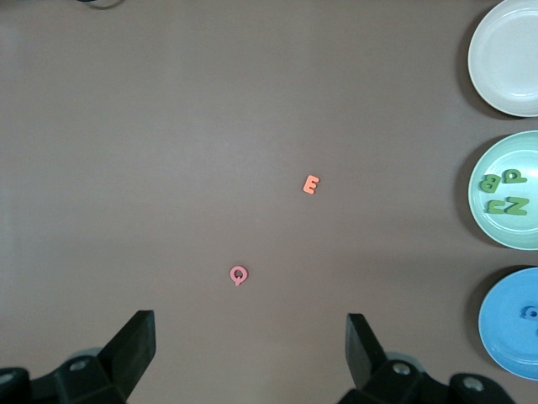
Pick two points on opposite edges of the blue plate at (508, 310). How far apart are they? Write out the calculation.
Actual size ≈ 16.6 cm
Edges: (508, 276), (508, 370)
Size in pixels = 370 - 276 = 94 px
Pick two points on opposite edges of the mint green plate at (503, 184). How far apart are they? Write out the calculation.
Actual size ≈ 17.7 cm
Edges: (503, 139), (503, 244)
Size in pixels = 244 - 139 = 105 px
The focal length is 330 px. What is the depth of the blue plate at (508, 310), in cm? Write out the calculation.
Distance from the camera = focal length * actual size / size in pixels = 330 * 16.6 / 94 = 58.3 cm
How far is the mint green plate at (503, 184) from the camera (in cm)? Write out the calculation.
Distance from the camera = focal length * actual size / size in pixels = 330 * 17.7 / 105 = 55.6 cm
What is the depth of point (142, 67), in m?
0.634
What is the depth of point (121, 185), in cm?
65.8
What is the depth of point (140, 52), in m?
0.633
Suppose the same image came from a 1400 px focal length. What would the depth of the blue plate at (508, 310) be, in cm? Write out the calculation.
Distance from the camera = focal length * actual size / size in pixels = 1400 * 16.6 / 94 = 247.2 cm
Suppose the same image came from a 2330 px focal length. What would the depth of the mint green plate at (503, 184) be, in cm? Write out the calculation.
Distance from the camera = focal length * actual size / size in pixels = 2330 * 17.7 / 105 = 392.8 cm
